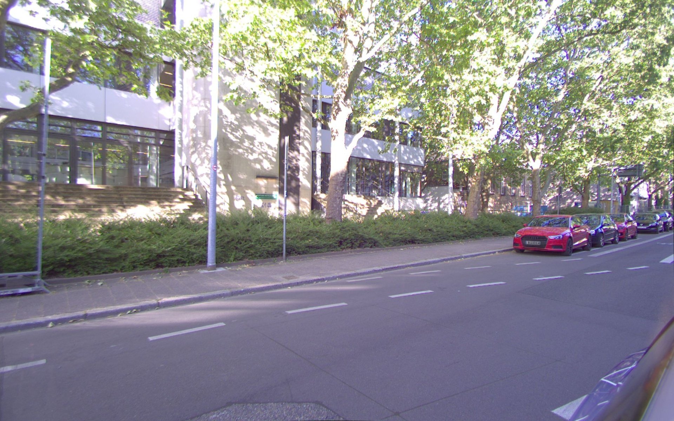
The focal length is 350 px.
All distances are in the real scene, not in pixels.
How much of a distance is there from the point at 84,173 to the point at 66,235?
15772mm

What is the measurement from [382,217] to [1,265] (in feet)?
37.7

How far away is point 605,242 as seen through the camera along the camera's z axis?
1508 cm

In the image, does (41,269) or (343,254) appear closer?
(41,269)

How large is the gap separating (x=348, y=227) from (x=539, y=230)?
6932 mm

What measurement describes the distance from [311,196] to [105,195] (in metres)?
10.8

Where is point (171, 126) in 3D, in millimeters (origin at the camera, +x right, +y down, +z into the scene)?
(-8943, -4286, 19293)

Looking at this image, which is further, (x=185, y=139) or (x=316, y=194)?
(x=316, y=194)

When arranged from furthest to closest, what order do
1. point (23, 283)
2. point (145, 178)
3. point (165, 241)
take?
1. point (145, 178)
2. point (165, 241)
3. point (23, 283)

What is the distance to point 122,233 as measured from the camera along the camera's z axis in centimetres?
781

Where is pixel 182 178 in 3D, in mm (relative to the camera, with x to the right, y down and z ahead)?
(-7380, -1346, 17188)

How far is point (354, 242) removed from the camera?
37.3 ft

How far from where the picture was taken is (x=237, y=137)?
55.8 ft

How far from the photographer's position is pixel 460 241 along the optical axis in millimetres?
15021

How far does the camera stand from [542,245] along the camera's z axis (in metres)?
12.2

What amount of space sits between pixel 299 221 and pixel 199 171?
24.6ft

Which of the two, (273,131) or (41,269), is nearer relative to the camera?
(41,269)

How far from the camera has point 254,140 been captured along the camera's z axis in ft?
57.9

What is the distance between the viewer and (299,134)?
63.5 ft

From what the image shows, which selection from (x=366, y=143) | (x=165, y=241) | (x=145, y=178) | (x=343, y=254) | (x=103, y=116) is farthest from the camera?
(x=366, y=143)

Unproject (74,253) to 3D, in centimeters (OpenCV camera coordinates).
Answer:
(-479, 84, 647)

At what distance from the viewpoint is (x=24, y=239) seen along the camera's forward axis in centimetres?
676

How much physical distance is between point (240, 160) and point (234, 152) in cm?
49
